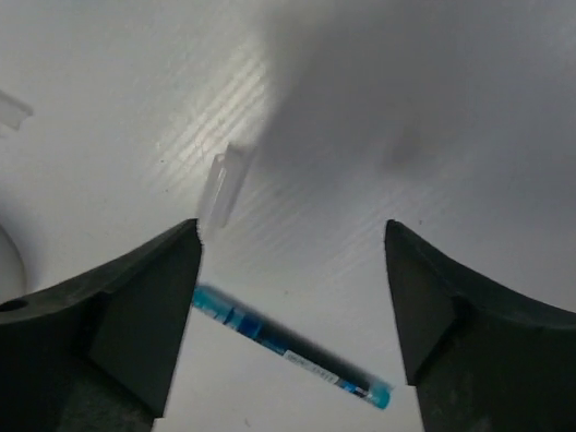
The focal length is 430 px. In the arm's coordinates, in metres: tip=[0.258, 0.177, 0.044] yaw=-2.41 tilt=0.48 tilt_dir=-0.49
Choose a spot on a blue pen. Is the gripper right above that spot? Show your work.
Blue pen: at (288, 350)
Where the gripper would land: (309, 192)
Offset right in the picture ≈ -0.008 m
Offset up in the picture ≈ -0.083 m
Picture right, in the arm's axes = (cos(yaw), sin(yaw)) = (cos(-2.41), sin(-2.41)) = (-0.744, -0.668)
Picture up, in the arm's axes = (-sin(yaw), cos(yaw)) = (0.668, -0.744)
Move = offset right × picture right + offset up × picture up = -0.008 × (-0.744, -0.668) + (-0.083) × (0.668, -0.744) = (-0.049, 0.067) m
Target = tip + move = (0.258, 0.177) + (-0.049, 0.067) = (0.209, 0.244) m
Distance to move = √((-0.049)² + 0.067²) = 0.083 m
Lined up (within 0.02 m)? 0.083 ≥ 0.02, so no
